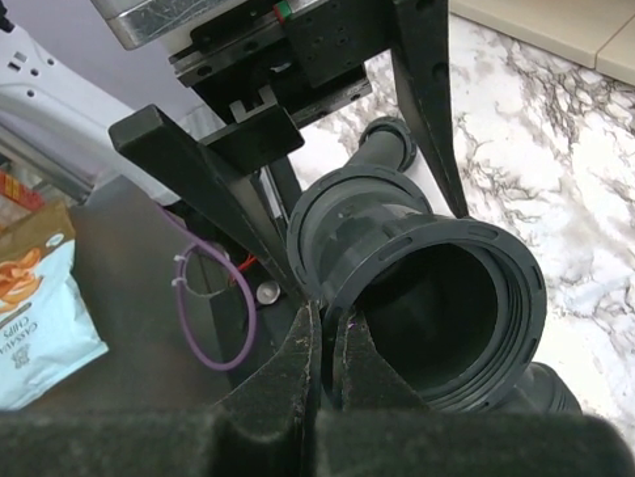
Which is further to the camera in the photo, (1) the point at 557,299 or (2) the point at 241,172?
(1) the point at 557,299

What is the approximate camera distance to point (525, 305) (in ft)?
0.492

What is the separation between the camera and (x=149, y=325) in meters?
0.664

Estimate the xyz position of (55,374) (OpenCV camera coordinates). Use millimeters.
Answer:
(-327, 170, 661)

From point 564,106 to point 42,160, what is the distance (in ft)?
2.380

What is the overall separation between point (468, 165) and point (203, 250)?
35.0cm

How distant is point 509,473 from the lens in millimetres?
31

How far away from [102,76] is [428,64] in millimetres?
660

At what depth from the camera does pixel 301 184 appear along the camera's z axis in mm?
672

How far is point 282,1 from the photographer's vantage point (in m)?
0.189

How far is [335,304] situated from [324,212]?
8.3cm

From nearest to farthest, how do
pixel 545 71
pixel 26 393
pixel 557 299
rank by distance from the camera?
pixel 557 299 < pixel 545 71 < pixel 26 393

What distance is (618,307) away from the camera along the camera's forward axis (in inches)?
17.28

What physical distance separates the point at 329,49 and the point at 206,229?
0.380m

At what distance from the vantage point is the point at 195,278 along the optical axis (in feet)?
2.194

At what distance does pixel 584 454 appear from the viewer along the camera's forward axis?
0.031 m

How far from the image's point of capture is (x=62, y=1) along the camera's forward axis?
25.85 inches

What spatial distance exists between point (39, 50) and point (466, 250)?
446 mm

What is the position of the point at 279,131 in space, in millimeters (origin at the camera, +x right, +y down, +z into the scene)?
(-18, -52, 256)

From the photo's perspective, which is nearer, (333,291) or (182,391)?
(333,291)

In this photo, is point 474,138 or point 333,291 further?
point 474,138

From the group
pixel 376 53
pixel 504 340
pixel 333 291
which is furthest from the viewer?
pixel 376 53

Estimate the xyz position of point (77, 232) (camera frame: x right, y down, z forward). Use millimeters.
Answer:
(-367, -9, 816)
